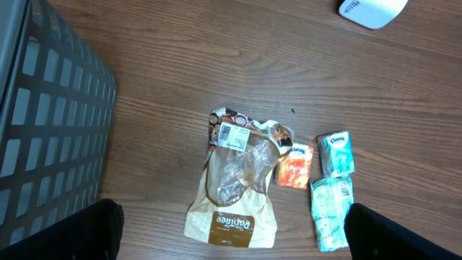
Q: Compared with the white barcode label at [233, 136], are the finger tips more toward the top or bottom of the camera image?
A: bottom
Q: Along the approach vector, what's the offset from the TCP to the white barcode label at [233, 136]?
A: 265 millimetres
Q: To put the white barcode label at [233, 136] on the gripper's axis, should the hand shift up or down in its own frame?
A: down
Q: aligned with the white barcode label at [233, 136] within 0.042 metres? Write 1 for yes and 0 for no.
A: 0
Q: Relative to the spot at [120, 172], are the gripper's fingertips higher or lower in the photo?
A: lower
